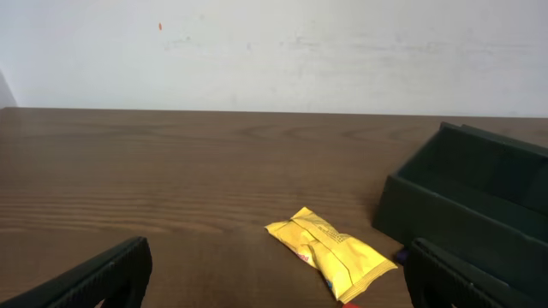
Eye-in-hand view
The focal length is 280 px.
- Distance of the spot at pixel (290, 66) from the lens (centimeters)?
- 57.3 centimeters
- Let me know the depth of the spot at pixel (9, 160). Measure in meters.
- 0.425 meters
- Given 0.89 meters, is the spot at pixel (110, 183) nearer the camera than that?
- yes
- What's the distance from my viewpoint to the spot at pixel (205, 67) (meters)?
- 0.574 meters
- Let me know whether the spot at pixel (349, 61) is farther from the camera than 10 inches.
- yes
